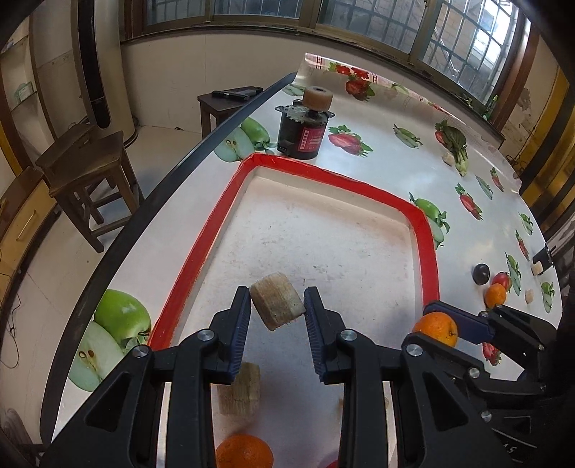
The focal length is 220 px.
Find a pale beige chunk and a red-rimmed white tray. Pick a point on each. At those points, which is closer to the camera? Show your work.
Pale beige chunk: pixel (276, 305), depth ≈ 10.7 cm
Red-rimmed white tray: pixel (212, 237), depth ≈ 16.8 cm
Comparison: 10.7 < 16.8
Closer to the camera: pale beige chunk
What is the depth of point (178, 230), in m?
0.171
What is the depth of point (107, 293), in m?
0.124
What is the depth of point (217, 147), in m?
0.227
